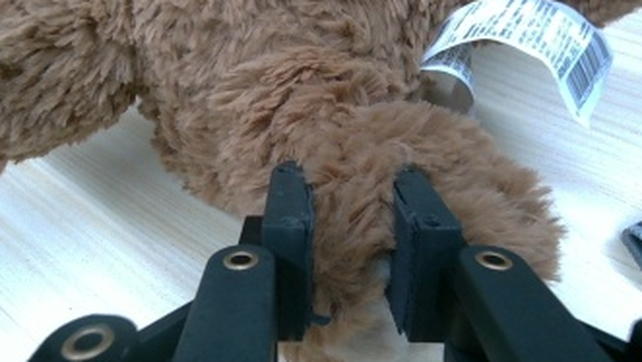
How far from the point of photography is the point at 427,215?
3.17 inches

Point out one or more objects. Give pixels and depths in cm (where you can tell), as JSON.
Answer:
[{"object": "white barcode tag", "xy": [524, 30], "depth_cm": 14.5}, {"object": "furry leg", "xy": [437, 175]}]

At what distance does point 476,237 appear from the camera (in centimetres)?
9.2

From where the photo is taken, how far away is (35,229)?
0.199 meters

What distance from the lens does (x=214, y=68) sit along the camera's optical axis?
146mm

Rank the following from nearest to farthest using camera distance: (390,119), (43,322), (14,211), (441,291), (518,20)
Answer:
(441,291)
(390,119)
(518,20)
(43,322)
(14,211)

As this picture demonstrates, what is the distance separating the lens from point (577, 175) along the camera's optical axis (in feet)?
0.659

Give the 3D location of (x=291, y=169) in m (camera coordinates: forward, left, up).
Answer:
(0.102, 0.007, 0.003)

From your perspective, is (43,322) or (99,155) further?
(99,155)

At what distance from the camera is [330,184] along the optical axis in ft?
0.315

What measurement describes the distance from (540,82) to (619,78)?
41mm

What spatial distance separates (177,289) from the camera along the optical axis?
18.4 centimetres

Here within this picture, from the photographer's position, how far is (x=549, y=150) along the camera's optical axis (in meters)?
0.208

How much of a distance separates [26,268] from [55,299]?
0.023 m

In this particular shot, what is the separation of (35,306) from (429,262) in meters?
0.183

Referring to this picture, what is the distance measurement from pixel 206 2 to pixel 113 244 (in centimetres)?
12.0

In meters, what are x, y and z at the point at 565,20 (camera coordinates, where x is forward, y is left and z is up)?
(0.144, -0.083, 0.055)

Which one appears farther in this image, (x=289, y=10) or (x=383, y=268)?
(x=289, y=10)
